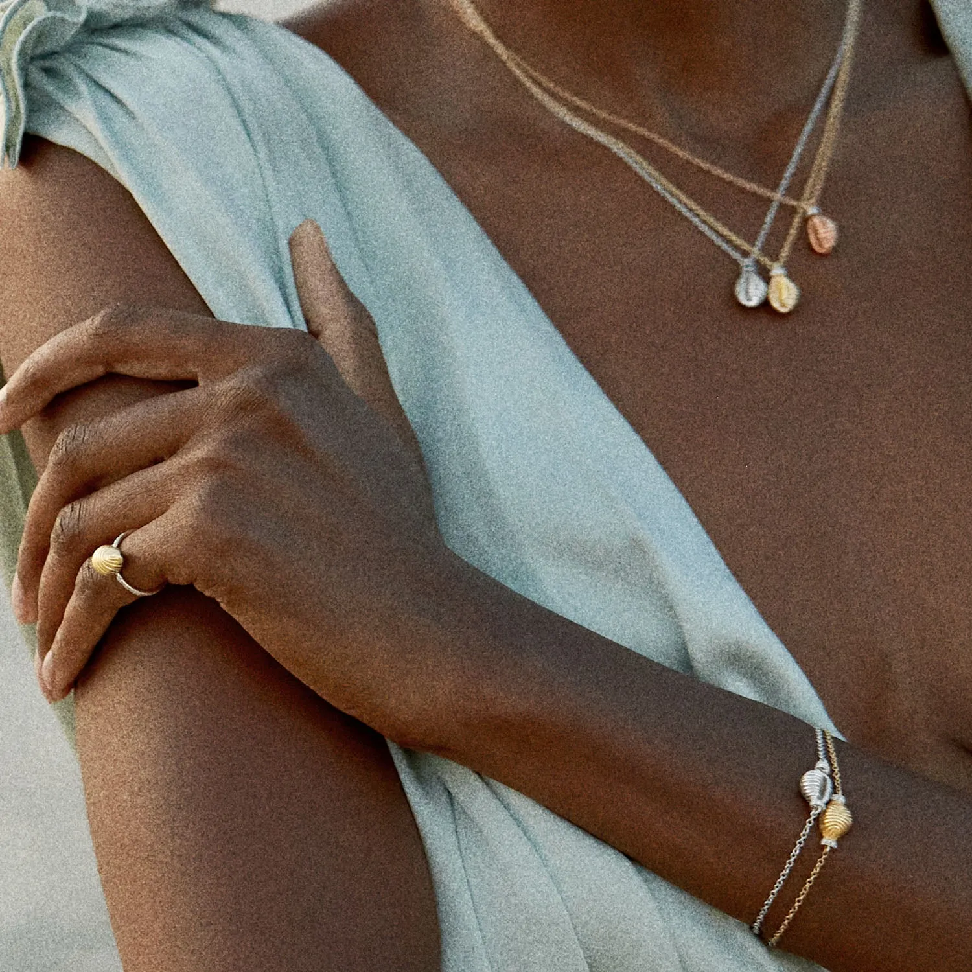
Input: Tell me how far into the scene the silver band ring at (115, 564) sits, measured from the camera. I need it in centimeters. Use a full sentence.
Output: The picture puts the silver band ring at (115, 564) at a depth of 54.0 centimetres.
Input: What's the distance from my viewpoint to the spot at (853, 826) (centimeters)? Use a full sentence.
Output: The spot at (853, 826) lies at roughly 55.9 centimetres from the camera.
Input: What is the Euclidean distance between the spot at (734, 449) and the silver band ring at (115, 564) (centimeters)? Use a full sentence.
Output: The estimated distance from the silver band ring at (115, 564) to the spot at (734, 449) is 22.2 centimetres.
